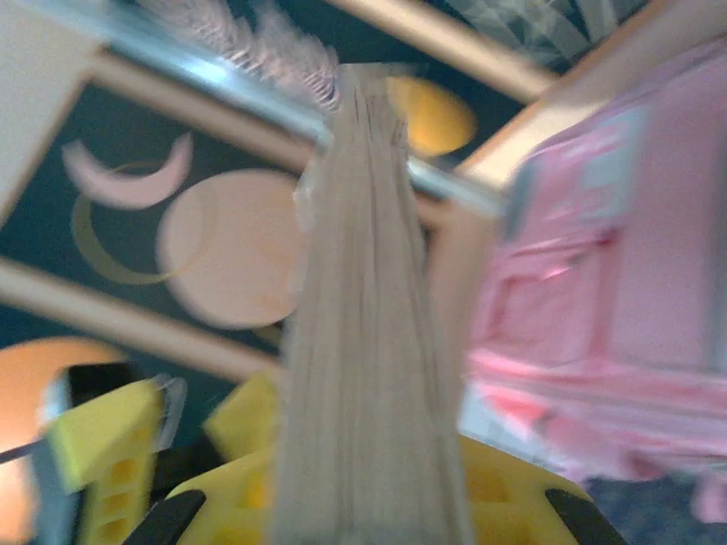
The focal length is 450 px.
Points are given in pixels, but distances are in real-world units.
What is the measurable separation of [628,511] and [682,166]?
27.0 cm

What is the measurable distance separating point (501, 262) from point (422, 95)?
302mm

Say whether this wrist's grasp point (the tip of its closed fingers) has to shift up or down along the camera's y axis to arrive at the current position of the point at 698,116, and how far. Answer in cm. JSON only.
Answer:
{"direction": "up", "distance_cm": 13.9}

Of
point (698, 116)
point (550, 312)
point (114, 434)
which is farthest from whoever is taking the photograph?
point (550, 312)

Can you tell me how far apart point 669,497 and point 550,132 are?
18.53 inches

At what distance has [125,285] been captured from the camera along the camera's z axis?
652mm

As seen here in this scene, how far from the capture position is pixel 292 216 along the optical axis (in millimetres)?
736

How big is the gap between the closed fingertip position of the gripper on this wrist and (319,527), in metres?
0.038

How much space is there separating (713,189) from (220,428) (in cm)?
31.3

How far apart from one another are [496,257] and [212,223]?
43.6cm

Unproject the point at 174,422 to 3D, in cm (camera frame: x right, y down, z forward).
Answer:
(-27.1, 20.9, 64.1)

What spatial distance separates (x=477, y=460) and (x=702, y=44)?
0.543 m

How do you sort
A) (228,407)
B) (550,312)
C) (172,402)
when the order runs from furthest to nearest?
(172,402) → (550,312) → (228,407)

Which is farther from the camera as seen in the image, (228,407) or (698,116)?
(698,116)

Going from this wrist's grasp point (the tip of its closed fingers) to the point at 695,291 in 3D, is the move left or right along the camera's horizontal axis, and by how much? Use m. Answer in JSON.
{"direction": "right", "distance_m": 0.188}

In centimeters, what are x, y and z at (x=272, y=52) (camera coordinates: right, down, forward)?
(-13.7, -33.7, 66.9)

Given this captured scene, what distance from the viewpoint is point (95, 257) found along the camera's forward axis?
0.648 m

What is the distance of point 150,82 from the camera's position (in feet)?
2.310

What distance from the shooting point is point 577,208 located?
397 millimetres

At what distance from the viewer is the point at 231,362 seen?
2.213 ft

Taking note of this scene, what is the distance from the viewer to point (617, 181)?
35.3 cm

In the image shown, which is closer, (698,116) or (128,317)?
(698,116)

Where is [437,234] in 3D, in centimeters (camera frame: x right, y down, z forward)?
(13.1, -7.5, 79.1)

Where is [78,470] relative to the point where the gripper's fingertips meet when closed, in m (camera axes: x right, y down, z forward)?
(-0.099, 0.031, 0.058)

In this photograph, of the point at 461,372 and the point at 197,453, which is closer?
the point at 197,453

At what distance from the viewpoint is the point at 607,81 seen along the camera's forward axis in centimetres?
51.1

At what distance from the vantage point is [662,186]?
30.1 centimetres
